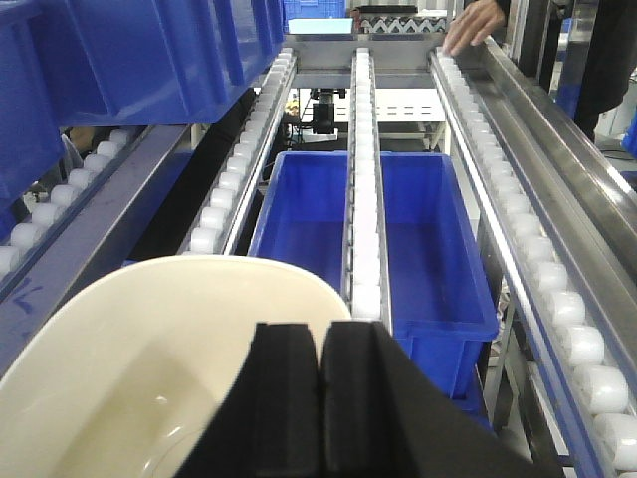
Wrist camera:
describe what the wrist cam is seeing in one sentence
The dark gripper and a cream-coloured rounded object are in front of a metal rack with rows of white rollers, with blue plastic bins around it and a person's hand at the top right.

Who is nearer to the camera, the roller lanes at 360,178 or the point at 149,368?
the point at 149,368

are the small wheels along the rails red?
No, they're white.

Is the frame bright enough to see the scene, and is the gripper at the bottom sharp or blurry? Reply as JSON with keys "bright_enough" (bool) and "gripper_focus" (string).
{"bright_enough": true, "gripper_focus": "blurry"}

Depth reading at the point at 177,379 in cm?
26.2 centimetres

